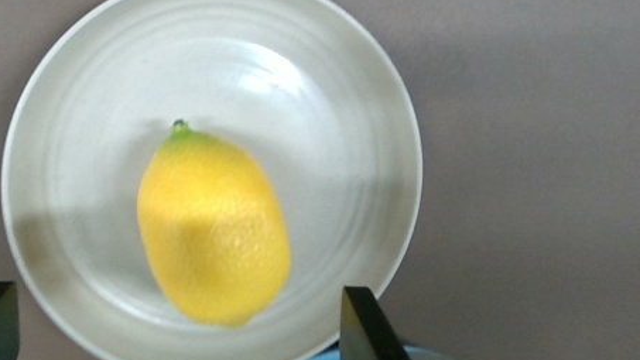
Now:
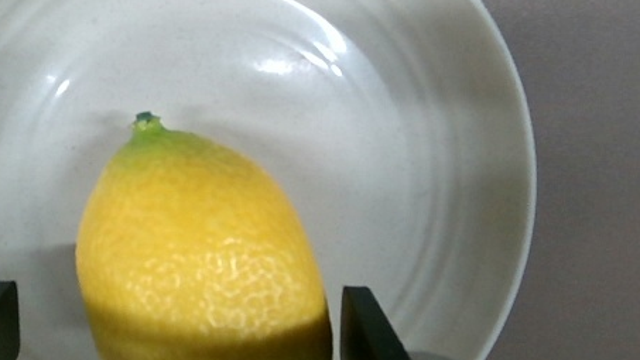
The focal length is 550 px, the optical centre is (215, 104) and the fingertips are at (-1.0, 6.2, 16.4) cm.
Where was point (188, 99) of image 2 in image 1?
[203, 111]
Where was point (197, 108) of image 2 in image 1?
[209, 117]
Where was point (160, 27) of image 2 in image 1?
[186, 66]
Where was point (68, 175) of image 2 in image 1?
[126, 158]
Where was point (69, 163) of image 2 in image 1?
[127, 150]
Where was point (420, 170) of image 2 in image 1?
[353, 160]
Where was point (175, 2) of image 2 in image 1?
[197, 49]
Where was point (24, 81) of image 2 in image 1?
[100, 98]
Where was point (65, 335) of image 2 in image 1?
[118, 259]
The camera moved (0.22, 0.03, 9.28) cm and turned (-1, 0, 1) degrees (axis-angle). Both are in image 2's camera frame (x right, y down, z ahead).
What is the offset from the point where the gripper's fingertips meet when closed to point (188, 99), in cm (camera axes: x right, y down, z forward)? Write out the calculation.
In image 1: (203, 111)
Lens distortion: small
Corrected for the turn = (203, 111) rotated by (1, 0, -1) degrees = (203, 102)
Shift in x = 203 - 188 = 15 px
Pixels from centre = 203 - 215 = -12 px
Depth = (focal length × move right - pixels from centre × move ahead) / shift = (550 × 0.22 - (-12) × 9.28) / 15 = (121 - (-111.36)) / 15 = 232.36 / 15 = 15.5 cm
Right of the camera = (x - centre x) × depth / focal length = (188 - 215) × 15.5 / 550 = -0.8 cm
Down from the camera = (y - centre y) × depth / focal length = (99 - 104) × 15.5 / 550 = -0.1 cm
Offset = (right, down, depth) - fingertips = (-0.8, -0.1, 15.5) - (-1.0, 6.2, 16.4) = (0.2, -6.3, -0.9) cm
Between the fingers? no
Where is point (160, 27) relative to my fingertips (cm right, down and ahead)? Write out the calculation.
In image 1: (186, 66)
Lens distortion: small
Corrected for the turn = (186, 66) rotated by (1, 0, -1) degrees = (185, 57)
Shift in y = 57 - 27 = 30 px
Pixels from centre = 57 - 104 = -47 px
Depth = (focal length × move down - pixels from centre × move ahead) / shift = (550 × 0.03 - (-47) × 9.28) / 30 = (16.5 - (-436.16)) / 30 = 452.66 / 30 = 15.1 cm
Right of the camera = (x - centre x) × depth / focal length = (160 - 215) × 15.1 / 550 = -1.5 cm
Down from the camera = (y - centre y) × depth / focal length = (27 - 104) × 15.1 / 550 = -2.1 cm
Offset = (right, down, depth) - fingertips = (-1.5, -2.1, 15.1) - (-1.0, 6.2, 16.4) = (-0.5, -8.3, -1.3) cm
Between the fingers? no
